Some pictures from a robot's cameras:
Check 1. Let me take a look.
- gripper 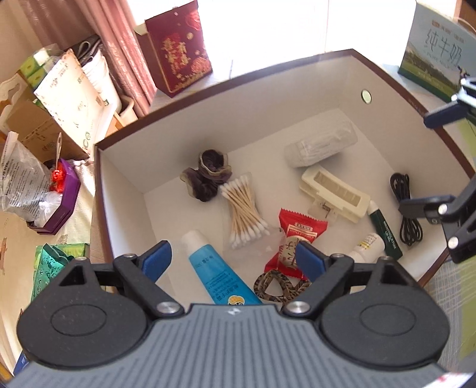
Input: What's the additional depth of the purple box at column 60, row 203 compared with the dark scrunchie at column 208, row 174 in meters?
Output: 0.374
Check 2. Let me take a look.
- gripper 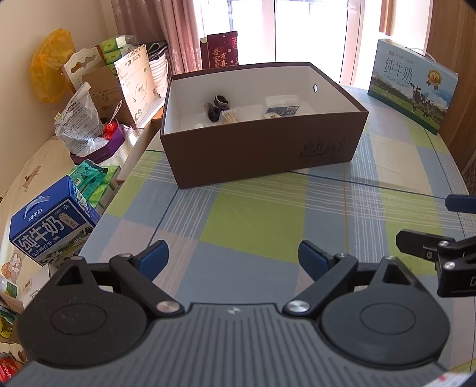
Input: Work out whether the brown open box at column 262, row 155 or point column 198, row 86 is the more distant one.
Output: point column 198, row 86
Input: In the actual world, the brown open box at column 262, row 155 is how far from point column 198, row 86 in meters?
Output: 0.258
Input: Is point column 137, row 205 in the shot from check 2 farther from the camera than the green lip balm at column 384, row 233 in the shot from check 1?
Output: yes
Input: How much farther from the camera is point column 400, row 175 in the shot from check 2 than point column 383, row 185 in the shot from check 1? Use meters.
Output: 0.115
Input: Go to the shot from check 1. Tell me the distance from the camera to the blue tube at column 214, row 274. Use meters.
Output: 0.212
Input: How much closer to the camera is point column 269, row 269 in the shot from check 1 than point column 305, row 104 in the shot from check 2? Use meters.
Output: 0.289
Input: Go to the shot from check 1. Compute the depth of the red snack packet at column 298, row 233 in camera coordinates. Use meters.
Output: 0.213
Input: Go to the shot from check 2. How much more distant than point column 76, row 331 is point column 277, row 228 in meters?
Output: 0.289
